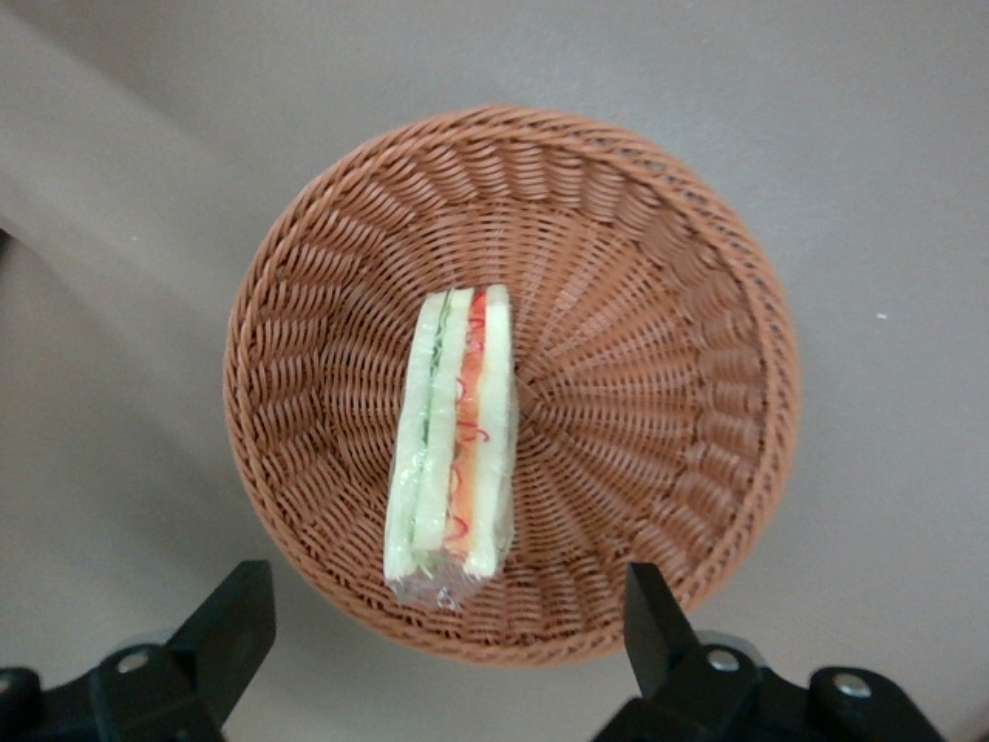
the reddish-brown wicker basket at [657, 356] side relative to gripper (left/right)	right
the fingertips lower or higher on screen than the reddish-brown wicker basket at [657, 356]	lower
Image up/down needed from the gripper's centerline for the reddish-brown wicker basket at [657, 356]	up
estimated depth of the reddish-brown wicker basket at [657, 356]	32.9 centimetres
